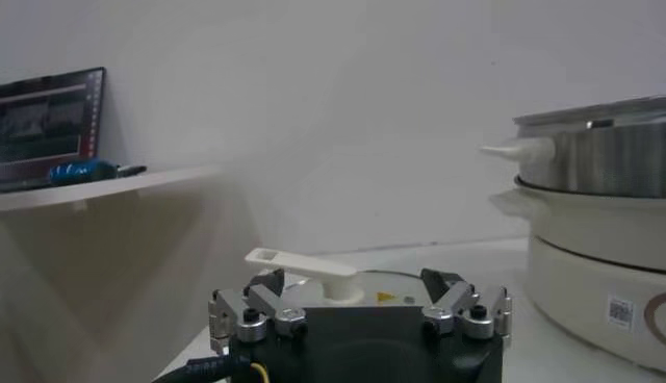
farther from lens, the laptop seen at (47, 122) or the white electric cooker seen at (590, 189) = laptop
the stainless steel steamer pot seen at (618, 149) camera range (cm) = 26.1
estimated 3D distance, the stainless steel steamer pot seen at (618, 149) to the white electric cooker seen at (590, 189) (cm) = 3.8
